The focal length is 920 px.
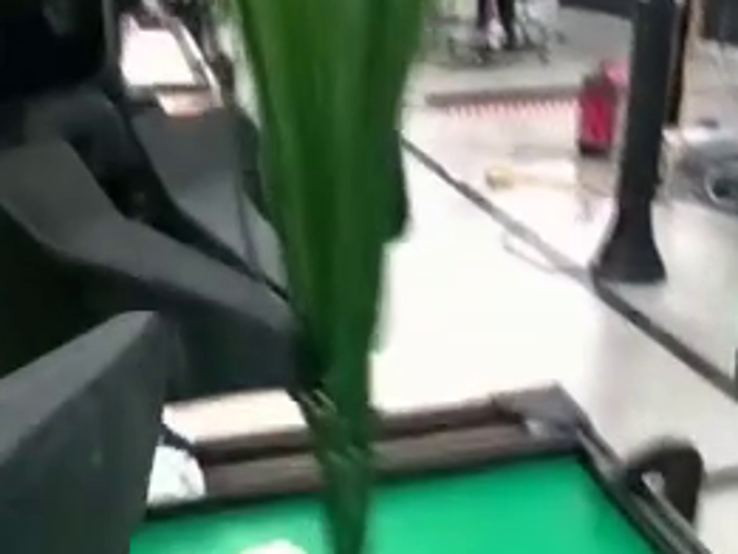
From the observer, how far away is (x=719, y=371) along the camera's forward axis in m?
2.52

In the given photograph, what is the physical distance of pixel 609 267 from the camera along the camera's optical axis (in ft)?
10.24

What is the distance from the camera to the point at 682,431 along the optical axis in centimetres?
225.7

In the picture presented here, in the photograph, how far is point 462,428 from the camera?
715 mm

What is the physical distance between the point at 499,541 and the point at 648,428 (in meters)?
1.77

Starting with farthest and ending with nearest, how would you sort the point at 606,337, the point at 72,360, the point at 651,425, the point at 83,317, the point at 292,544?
the point at 606,337 → the point at 651,425 → the point at 292,544 → the point at 83,317 → the point at 72,360

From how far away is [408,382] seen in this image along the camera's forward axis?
2.49 metres

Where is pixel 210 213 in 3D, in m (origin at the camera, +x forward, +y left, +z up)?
(0.181, 0.031, 0.013)

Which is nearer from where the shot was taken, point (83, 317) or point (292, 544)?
point (83, 317)

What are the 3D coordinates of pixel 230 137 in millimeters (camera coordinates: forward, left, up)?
(205, 31, 32)

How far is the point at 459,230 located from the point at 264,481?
2.91 meters

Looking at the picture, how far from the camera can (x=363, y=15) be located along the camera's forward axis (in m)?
0.11

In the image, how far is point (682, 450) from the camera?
65.3 centimetres

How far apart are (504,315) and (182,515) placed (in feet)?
7.51

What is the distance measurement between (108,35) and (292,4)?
0.370 feet

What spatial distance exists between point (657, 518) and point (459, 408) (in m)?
0.17

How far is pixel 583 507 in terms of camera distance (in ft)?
2.13

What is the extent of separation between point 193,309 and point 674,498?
57.9 cm

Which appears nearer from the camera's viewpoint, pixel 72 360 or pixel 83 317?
pixel 72 360

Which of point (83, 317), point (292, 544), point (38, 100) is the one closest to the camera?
point (83, 317)

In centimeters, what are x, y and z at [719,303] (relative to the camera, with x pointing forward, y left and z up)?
(291.1, -110.7, -8.0)

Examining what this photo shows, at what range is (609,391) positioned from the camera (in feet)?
7.96
